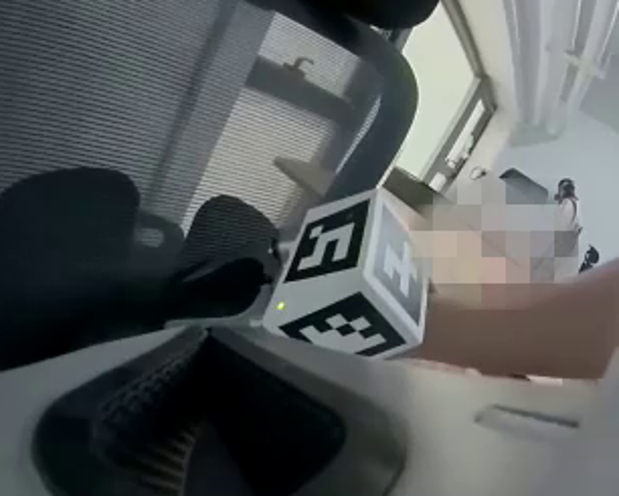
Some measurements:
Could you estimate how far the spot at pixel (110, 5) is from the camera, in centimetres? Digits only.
14.8
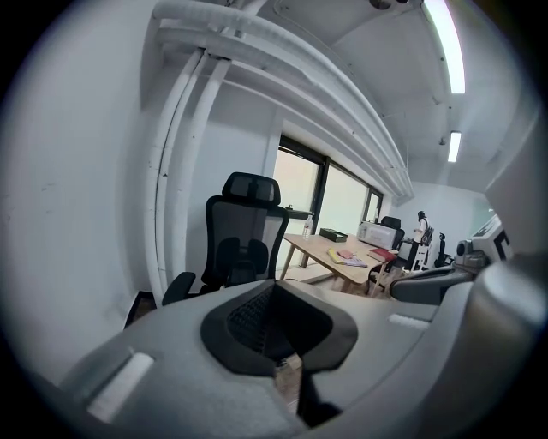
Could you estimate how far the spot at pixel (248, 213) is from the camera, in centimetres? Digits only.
80.9
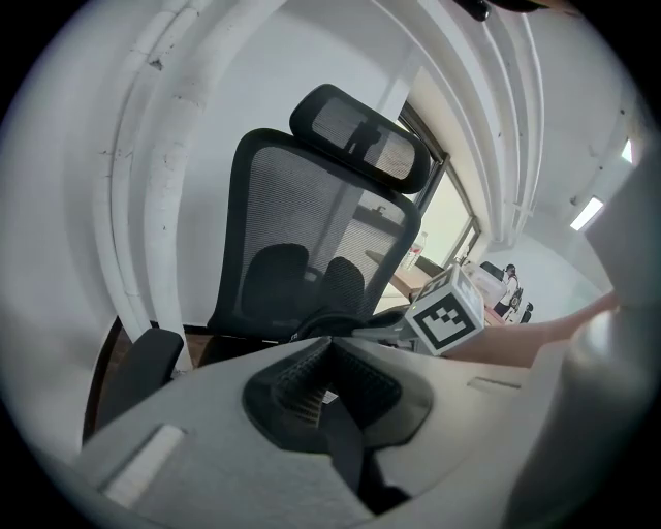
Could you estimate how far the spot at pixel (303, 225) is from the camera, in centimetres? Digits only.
35.8
